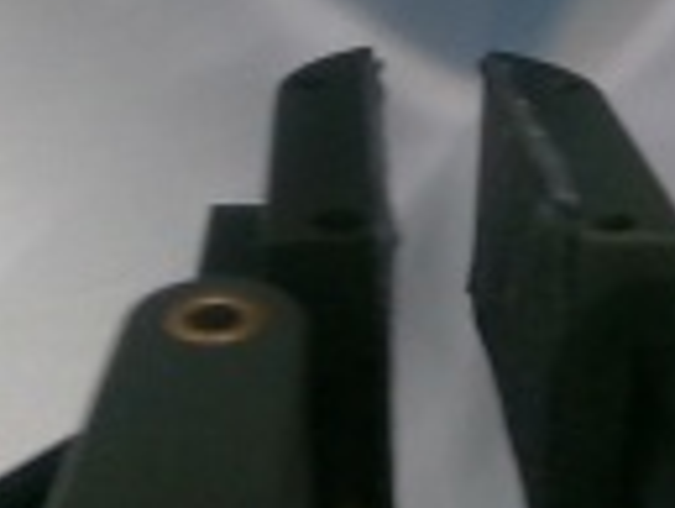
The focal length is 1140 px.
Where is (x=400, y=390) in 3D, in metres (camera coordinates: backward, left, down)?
(-0.121, -0.007, 0.014)

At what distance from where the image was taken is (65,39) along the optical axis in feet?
0.440

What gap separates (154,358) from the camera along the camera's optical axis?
0.072 meters

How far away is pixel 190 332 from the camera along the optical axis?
7.6cm

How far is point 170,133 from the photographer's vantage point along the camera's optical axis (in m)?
0.131

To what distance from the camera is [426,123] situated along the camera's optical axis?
128mm

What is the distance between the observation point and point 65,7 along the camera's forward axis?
5.33 inches

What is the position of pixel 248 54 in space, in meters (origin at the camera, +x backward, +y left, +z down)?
(-0.135, 0.011, -0.024)

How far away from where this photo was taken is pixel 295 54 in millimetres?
130

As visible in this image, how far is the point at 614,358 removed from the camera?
81 mm

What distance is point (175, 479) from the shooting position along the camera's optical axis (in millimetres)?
63
